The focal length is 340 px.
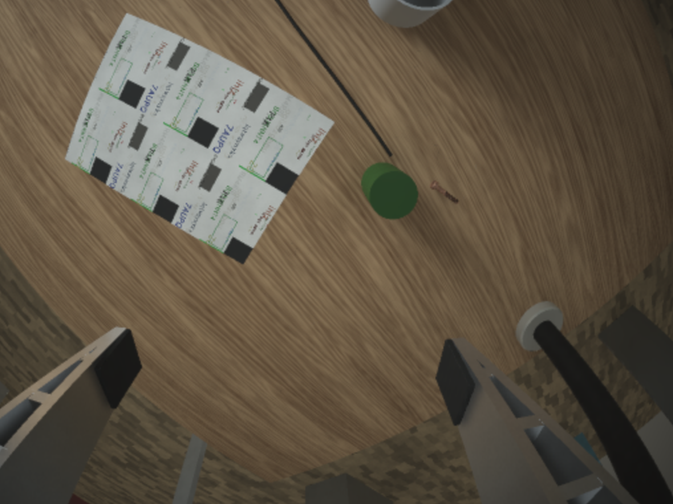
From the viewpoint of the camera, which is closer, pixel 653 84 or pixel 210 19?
pixel 210 19

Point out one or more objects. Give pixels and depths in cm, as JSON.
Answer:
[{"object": "bolt", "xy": [442, 191], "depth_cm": 39.3}, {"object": "cylinder", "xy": [389, 190], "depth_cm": 33.5}]

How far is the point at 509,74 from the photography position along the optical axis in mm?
345

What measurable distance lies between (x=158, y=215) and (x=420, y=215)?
0.330 meters

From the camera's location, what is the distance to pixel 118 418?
172.7 centimetres

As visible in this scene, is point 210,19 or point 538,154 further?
point 538,154

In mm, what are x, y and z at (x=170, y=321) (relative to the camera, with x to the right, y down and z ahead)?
(-245, 102, 452)

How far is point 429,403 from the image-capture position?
0.554m

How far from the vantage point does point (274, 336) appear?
47.1cm

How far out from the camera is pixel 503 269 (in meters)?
0.452

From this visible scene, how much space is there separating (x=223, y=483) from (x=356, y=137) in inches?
105.13

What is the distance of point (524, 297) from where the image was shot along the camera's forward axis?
47.5cm

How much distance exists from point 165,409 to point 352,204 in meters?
0.503

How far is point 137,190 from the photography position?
1.224 ft

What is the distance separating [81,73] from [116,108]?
7.8 centimetres

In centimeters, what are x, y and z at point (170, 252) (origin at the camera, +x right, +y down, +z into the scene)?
(-21.8, -0.1, 41.0)

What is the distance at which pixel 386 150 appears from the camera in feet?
1.229

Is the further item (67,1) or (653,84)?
(653,84)
